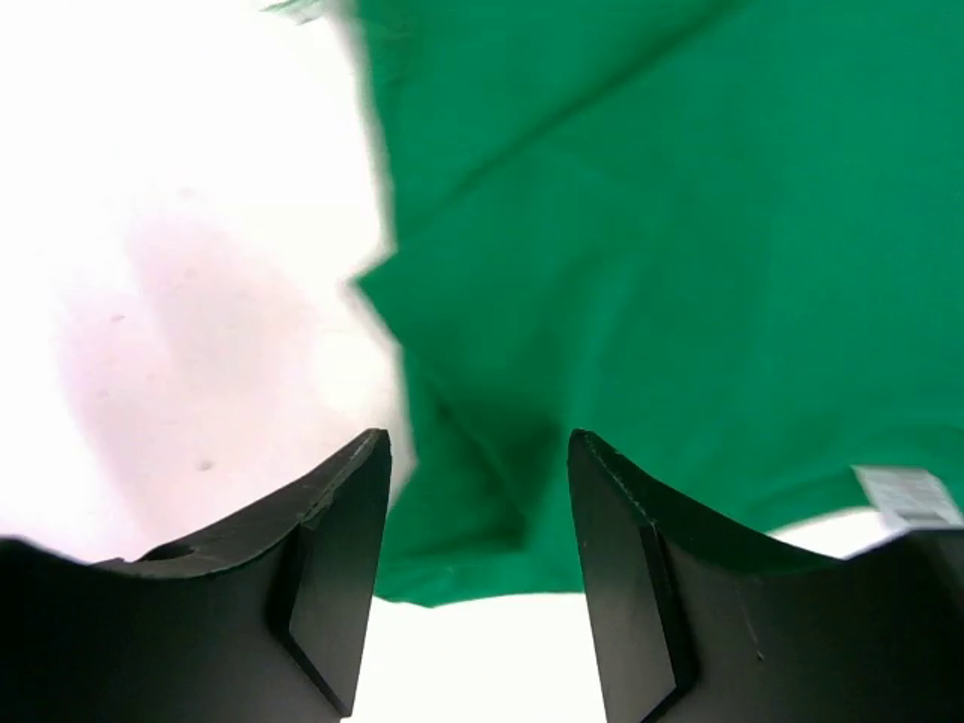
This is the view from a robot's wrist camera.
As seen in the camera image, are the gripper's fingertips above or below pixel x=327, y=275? The gripper's fingertips appear below pixel x=327, y=275 in the camera image.
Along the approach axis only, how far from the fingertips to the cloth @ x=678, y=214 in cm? Around 6.5 cm to go.
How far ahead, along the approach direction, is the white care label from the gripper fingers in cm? 3.7 cm along the approach axis.
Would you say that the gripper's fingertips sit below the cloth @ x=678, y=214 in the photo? Yes.
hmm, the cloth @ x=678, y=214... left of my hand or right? The cloth @ x=678, y=214? right.
